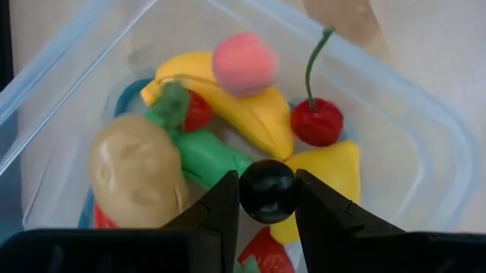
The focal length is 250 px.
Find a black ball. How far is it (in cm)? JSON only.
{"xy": [270, 189], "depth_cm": 8.9}
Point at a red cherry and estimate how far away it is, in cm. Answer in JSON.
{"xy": [317, 123], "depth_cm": 11.9}
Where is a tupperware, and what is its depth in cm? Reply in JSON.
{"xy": [125, 34], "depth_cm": 19.4}
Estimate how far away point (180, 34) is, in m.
0.191
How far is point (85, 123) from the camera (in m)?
0.177
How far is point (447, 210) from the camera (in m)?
0.151
